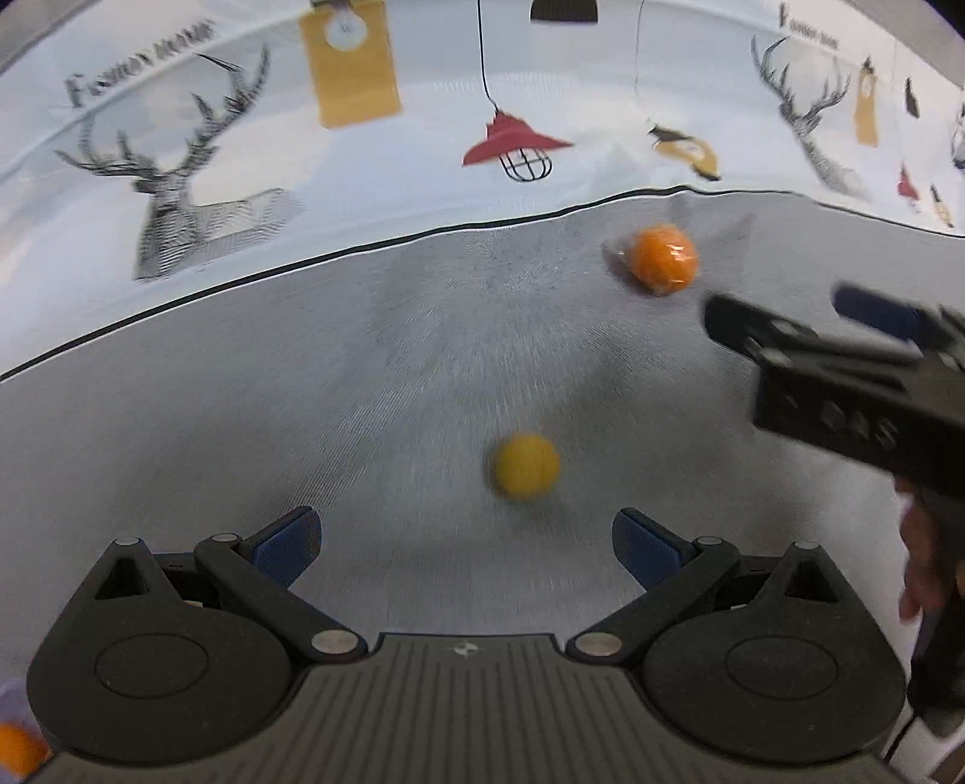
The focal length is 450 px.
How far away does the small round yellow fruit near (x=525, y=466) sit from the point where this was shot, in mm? roughly 185 millimetres
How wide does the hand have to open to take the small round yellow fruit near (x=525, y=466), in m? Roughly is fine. roughly 0.03 metres
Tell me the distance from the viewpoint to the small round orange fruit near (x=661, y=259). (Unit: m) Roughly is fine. roughly 0.21 metres
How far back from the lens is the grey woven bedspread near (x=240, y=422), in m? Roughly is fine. roughly 0.19 metres
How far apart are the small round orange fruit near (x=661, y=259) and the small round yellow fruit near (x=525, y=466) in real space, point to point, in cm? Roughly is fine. roughly 13 centimetres
